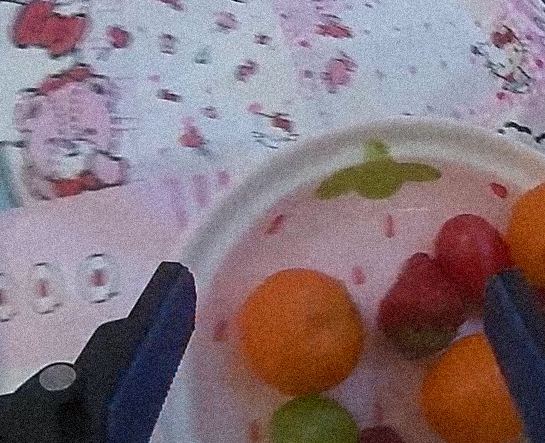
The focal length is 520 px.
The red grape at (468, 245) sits 18.3 centimeters from the camera.
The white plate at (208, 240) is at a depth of 18.3 centimeters.
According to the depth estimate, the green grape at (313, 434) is 15.8 centimeters from the camera.
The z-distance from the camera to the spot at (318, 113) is 20.8 centimeters.
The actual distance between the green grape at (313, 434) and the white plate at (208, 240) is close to 7.5 centimeters.
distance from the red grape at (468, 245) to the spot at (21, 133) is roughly 18.0 centimeters
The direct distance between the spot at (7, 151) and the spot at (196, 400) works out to 11.9 centimeters.
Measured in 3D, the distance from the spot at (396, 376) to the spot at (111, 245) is 11.7 centimeters.
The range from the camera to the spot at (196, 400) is 17.3 centimeters.
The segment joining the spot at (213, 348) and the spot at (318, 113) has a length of 10.2 centimeters.
